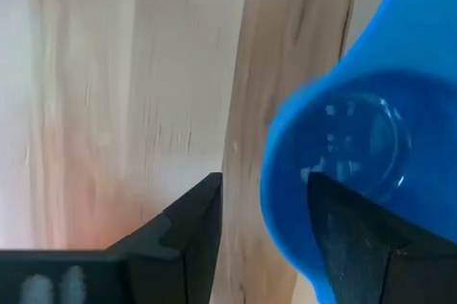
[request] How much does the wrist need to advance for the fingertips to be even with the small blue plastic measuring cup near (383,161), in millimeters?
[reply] 19
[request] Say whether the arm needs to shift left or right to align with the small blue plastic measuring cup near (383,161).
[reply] right
